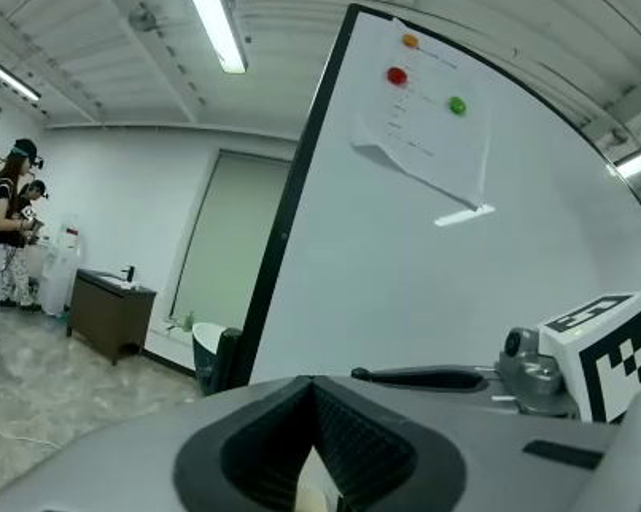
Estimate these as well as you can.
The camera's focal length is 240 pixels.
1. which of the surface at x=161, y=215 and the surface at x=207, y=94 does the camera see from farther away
the surface at x=161, y=215
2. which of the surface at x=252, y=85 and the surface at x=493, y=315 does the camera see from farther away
the surface at x=252, y=85
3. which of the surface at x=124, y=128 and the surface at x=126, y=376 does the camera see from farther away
the surface at x=124, y=128
